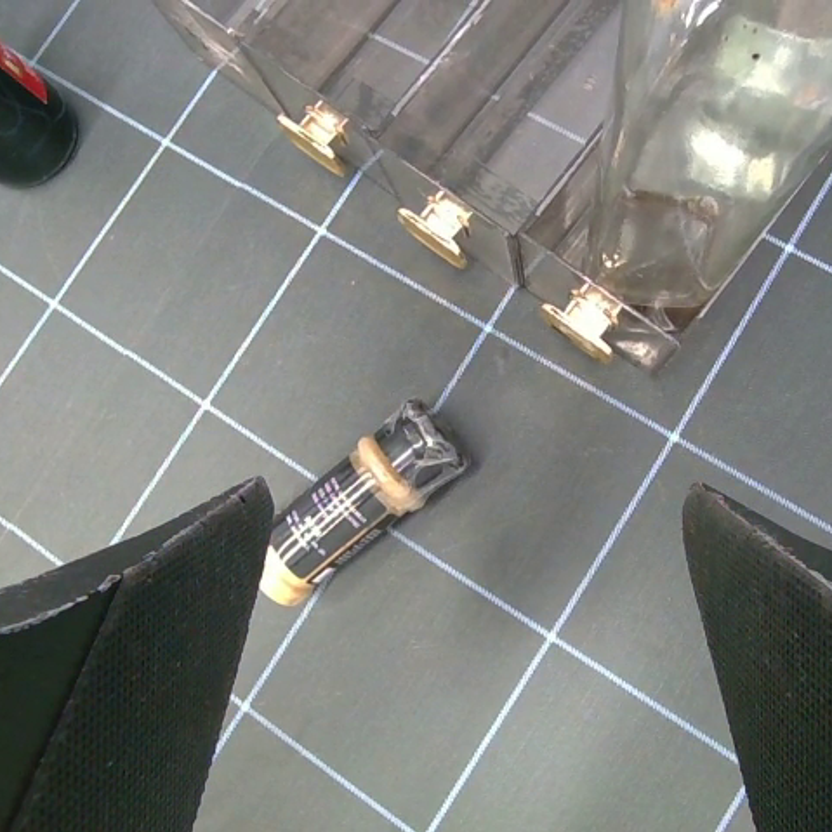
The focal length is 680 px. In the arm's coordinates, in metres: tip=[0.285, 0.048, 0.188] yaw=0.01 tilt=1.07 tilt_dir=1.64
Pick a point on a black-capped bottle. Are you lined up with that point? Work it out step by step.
Black-capped bottle: at (0, 120)
Spot straight below the gripper: (519, 526)
Error right in the image ~ -0.257 m
Error up in the image ~ 0.197 m
Image right, in the arm's axes = (cos(yaw), sin(yaw)) = (cos(0.01), sin(0.01)) = (1.000, 0.010)
Image up, in the arm's axes = (-sin(yaw), cos(yaw)) = (-0.010, 1.000)
Move = error right * image right + error up * image up = -0.257 * (1.000, 0.010) + 0.197 * (-0.010, 1.000) = (-0.259, 0.194) m
New position = tip + move = (0.285, 0.048) + (-0.259, 0.194) = (0.026, 0.242) m
Distance to move = sqrt((-0.259)**2 + 0.194**2) = 0.324 m
Lined up (within 0.02 m)? 0.324 >= 0.02, so no
